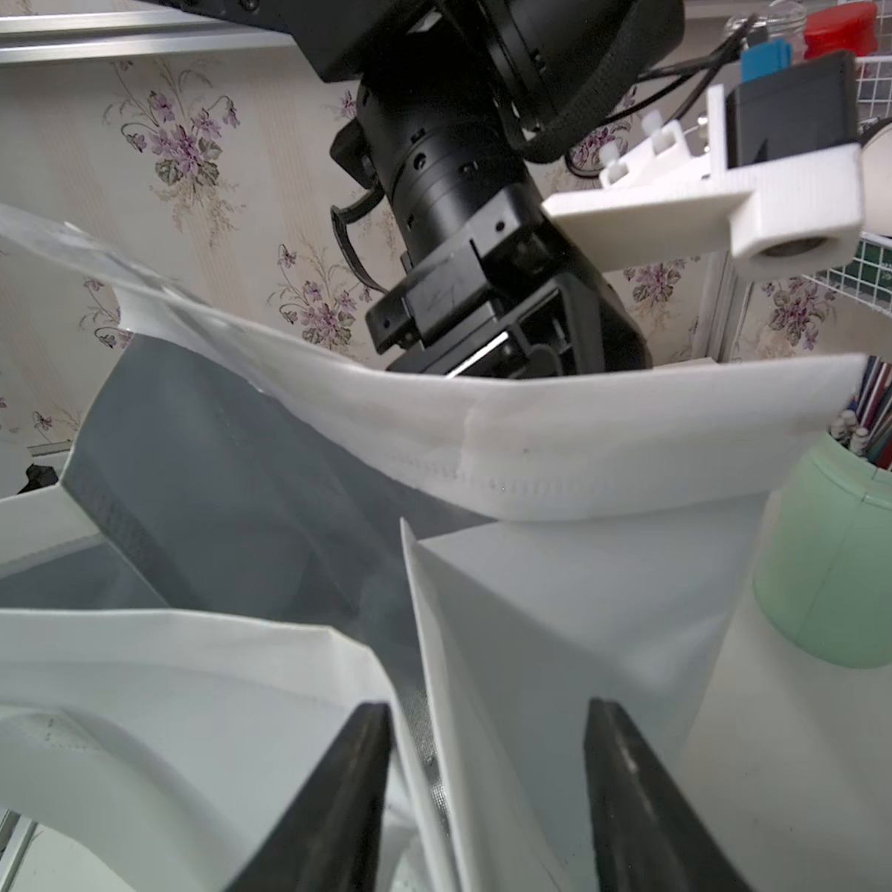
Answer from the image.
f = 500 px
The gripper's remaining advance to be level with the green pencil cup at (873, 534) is 18.5 centimeters.
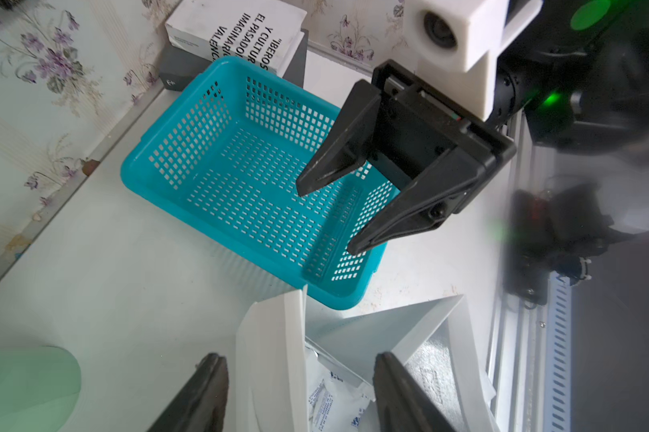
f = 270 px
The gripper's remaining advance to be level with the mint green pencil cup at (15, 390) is 9.9 centimeters.
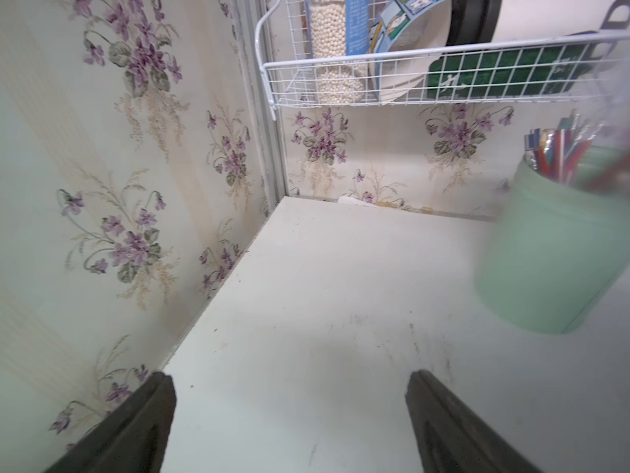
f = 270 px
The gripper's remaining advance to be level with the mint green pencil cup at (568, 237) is 13.2 centimeters.
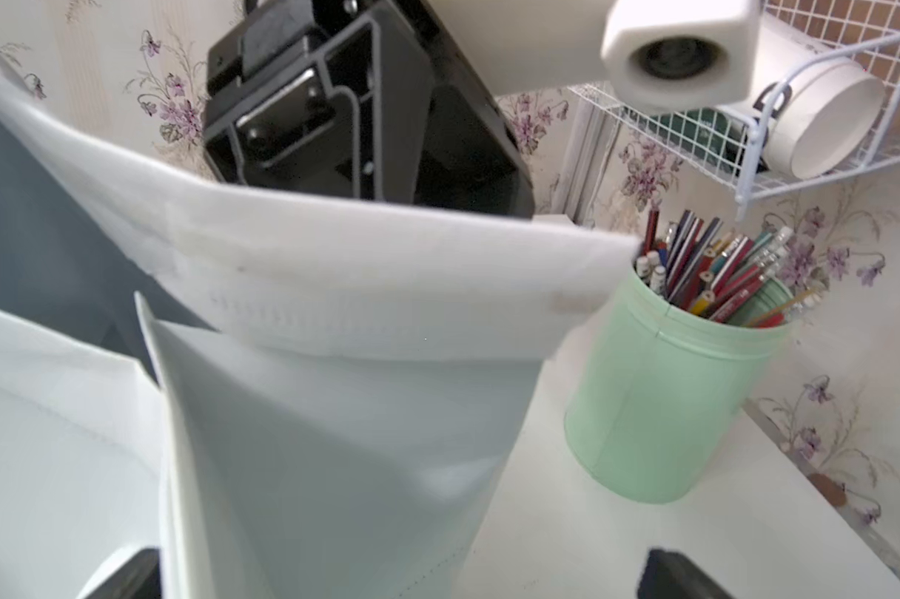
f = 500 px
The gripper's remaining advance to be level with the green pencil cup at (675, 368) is 19.7 centimeters.
